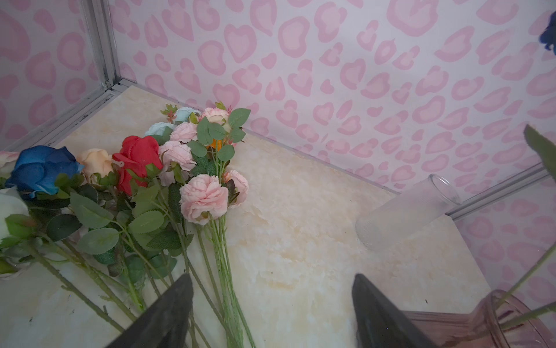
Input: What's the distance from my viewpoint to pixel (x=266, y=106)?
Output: About 21.1 in from the camera.
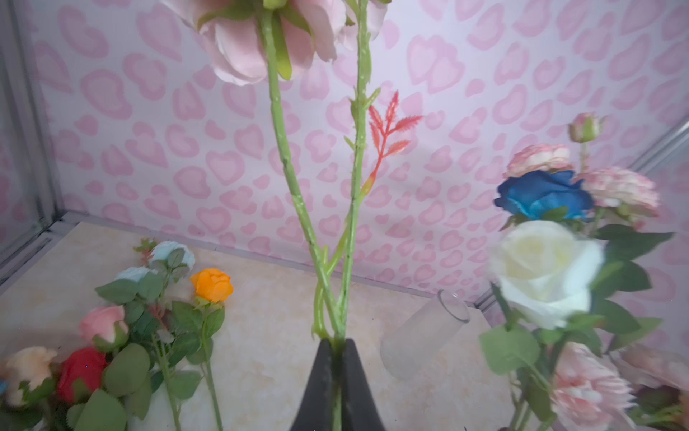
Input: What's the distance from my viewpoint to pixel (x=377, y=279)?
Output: About 29.0 in from the camera.
